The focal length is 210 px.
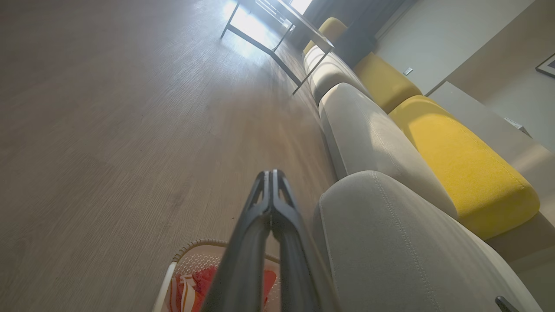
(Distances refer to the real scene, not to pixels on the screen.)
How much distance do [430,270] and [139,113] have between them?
0.93m

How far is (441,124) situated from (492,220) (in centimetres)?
64.1

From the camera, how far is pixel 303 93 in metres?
1.89

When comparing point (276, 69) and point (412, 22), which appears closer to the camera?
point (276, 69)

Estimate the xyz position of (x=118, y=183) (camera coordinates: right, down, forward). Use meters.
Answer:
(-0.396, 0.089, 0.525)

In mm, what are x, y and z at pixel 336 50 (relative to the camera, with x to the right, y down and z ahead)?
(770, -1235, 2669)

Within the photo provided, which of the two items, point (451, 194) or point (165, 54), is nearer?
point (165, 54)

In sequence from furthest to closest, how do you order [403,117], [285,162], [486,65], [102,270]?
[486,65]
[403,117]
[285,162]
[102,270]

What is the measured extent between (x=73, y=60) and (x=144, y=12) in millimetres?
687

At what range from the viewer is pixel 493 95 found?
77.19 inches

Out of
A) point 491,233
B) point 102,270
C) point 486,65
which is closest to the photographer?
point 102,270

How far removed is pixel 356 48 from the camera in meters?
2.62

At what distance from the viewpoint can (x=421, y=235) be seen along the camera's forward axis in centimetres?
52.1

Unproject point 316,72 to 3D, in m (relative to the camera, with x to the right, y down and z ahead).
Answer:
(0.396, -0.746, 2.068)

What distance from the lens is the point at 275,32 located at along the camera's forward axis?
9.529 feet

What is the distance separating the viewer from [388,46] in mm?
2910

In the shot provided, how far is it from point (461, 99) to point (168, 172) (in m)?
2.35

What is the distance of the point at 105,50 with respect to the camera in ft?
2.67

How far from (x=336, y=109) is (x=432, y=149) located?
2.194 feet

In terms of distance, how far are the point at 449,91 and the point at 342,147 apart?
1.53 m

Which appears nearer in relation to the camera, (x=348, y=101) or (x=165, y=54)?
(x=165, y=54)

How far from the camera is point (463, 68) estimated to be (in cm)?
190.8

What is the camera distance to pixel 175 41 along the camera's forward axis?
3.857ft
